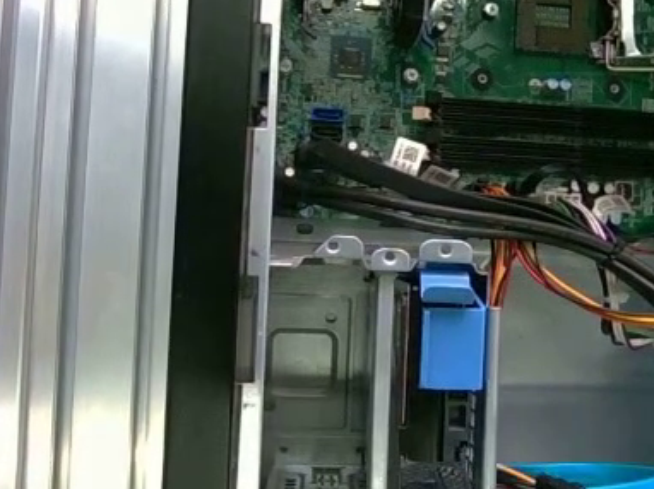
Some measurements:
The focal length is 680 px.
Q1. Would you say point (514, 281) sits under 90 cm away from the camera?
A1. yes

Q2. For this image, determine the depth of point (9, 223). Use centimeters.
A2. 37.2

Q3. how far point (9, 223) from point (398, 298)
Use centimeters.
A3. 24.2

